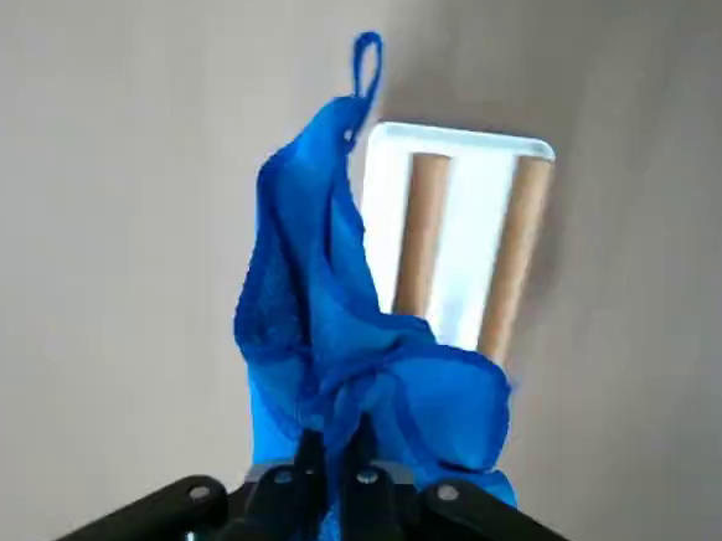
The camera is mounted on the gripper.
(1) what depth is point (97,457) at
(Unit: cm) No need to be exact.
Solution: 42 centimeters
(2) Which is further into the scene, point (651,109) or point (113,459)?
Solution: Point (113,459)
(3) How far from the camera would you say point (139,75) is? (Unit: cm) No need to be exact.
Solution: 30 centimeters
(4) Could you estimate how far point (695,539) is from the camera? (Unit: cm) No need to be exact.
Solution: 35 centimeters
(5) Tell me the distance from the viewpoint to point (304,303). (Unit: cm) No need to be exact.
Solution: 15 centimeters
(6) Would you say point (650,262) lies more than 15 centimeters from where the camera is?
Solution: Yes
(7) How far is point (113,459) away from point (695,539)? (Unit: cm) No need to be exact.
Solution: 47 centimeters
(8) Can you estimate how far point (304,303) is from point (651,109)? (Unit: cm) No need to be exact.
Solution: 23 centimeters
